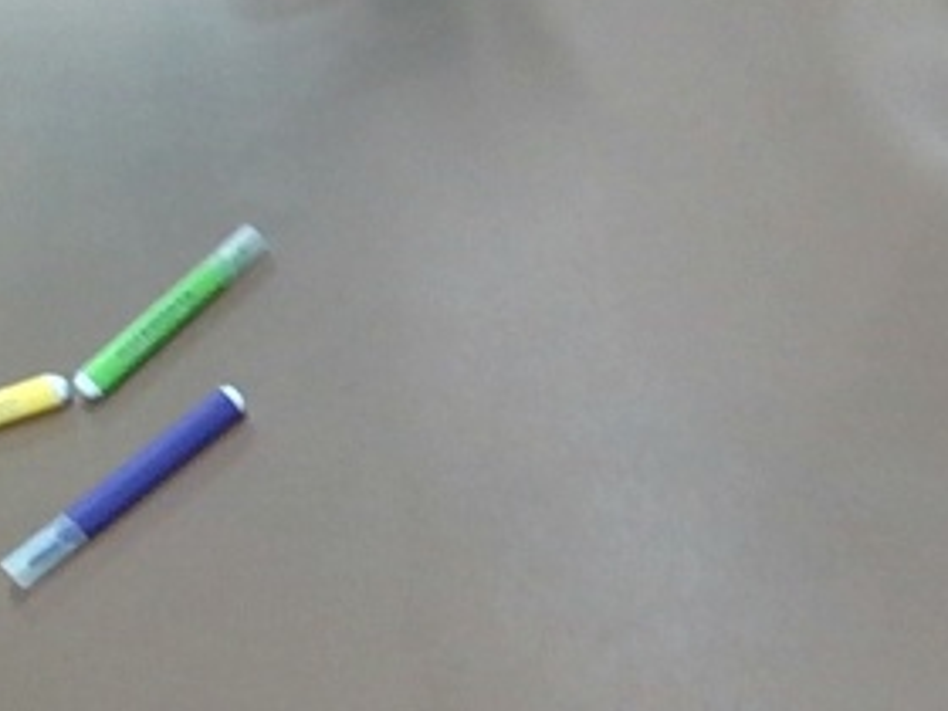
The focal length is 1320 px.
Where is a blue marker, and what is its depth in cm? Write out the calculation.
Pixel: (218, 411)
Opposite edges: (10, 578), (238, 397)
Size in the image = √((238 - 10)² + (578 - 397)²) = 291 px
Actual size ≈ 12.9 cm
Depth = focal length · actual size / size in the image = 1320 · 12.9 / 291 = 58.5 cm
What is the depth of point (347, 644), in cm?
51.8
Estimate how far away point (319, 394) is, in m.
0.62
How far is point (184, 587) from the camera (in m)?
0.56
